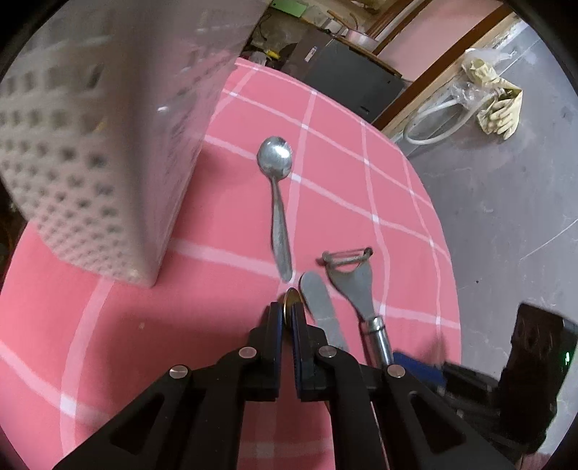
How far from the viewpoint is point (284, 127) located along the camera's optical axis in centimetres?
22.0

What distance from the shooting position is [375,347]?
0.436 feet

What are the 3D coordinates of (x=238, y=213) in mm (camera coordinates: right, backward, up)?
(-30, -141, 25)

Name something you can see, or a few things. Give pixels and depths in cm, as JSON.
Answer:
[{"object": "steel peeler", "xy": [356, 286], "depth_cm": 15.6}, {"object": "dark cabinet", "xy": [347, 72], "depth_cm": 78.2}, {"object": "silver spoon", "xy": [276, 188], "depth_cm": 16.5}, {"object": "butter knife", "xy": [320, 307], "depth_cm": 13.1}, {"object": "gold spoon", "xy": [290, 302], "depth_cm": 12.3}]

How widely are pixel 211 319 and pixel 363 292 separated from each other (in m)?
0.11

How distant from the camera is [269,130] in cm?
20.4

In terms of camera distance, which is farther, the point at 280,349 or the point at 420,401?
the point at 280,349

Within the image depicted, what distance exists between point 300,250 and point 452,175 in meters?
0.77

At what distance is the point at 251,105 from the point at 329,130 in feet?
0.36

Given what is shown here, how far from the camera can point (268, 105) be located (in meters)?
0.23

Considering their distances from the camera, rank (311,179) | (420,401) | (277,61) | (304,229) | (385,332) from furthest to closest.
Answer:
(277,61) > (311,179) > (304,229) > (385,332) > (420,401)

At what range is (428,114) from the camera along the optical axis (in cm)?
57.5

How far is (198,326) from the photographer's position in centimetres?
9.8

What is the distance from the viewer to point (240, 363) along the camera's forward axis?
2.75 inches

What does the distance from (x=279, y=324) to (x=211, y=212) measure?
0.259 ft

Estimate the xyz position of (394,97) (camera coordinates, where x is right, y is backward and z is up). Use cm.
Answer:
(59.9, -88.7, 84.1)

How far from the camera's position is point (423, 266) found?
22.3 centimetres

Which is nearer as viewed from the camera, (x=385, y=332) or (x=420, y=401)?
(x=420, y=401)
